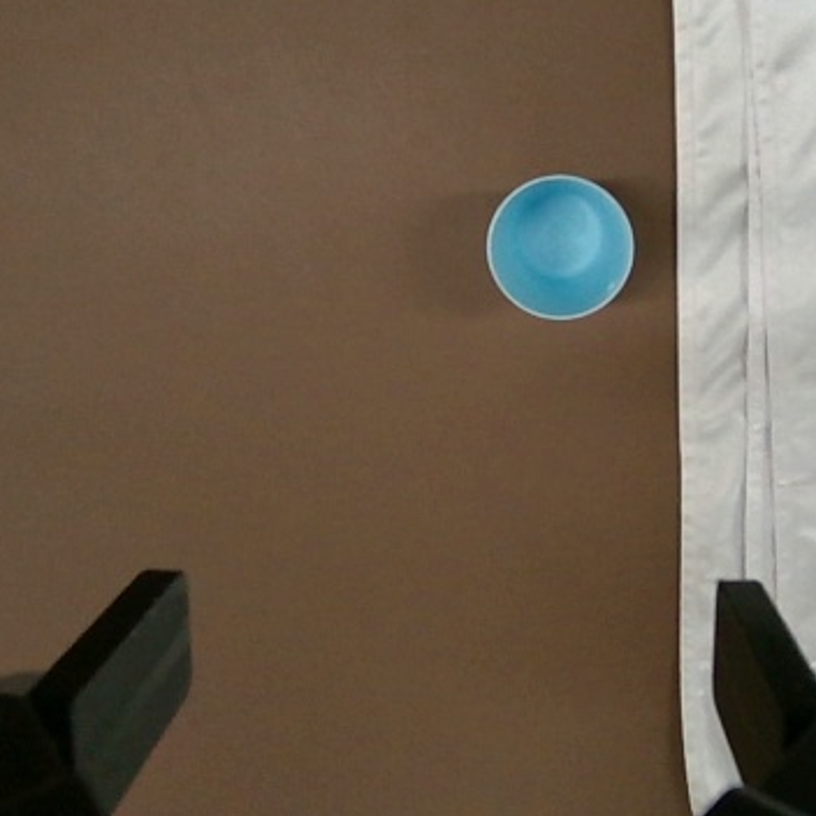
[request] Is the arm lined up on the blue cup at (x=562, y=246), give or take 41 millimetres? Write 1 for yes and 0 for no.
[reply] 0
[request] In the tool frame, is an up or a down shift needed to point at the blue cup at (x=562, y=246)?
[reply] up
